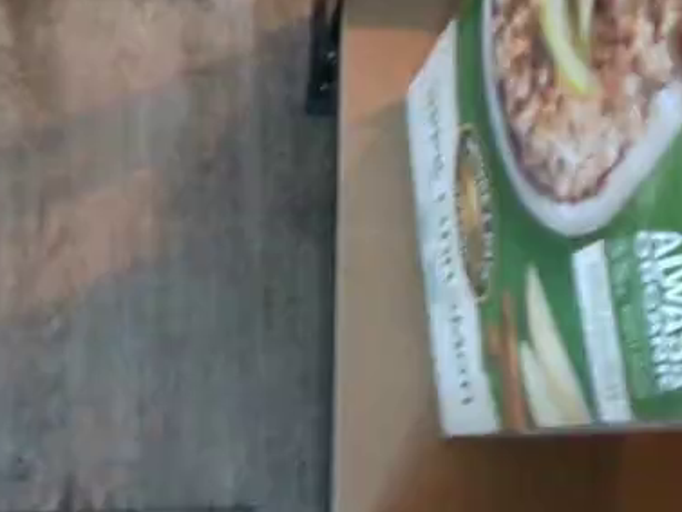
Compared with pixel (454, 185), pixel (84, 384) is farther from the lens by 12 cm.
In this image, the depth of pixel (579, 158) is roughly 23 cm.
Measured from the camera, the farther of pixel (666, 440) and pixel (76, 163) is pixel (76, 163).
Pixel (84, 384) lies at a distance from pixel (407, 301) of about 15 cm.
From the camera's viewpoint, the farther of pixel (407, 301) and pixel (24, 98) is pixel (24, 98).
